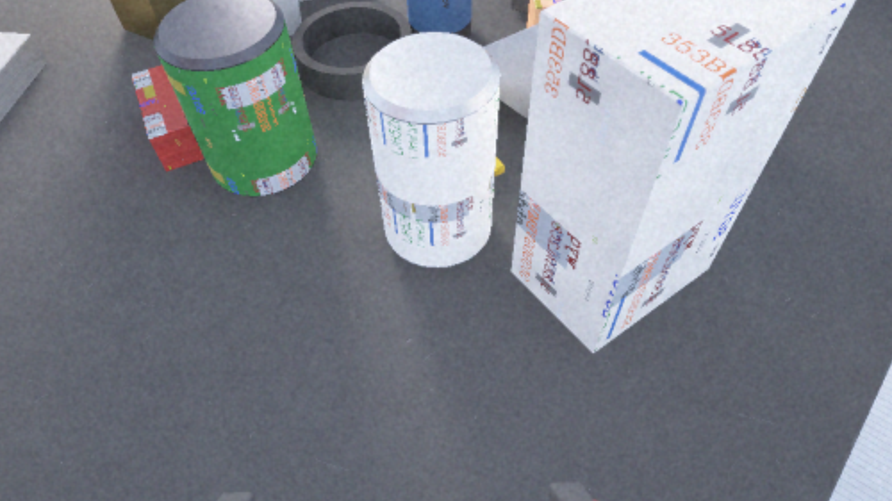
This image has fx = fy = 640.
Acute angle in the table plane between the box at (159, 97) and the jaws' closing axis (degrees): 68
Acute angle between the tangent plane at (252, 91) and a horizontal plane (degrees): 90
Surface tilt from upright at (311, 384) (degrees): 90
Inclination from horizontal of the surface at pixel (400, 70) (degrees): 0
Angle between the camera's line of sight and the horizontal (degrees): 54
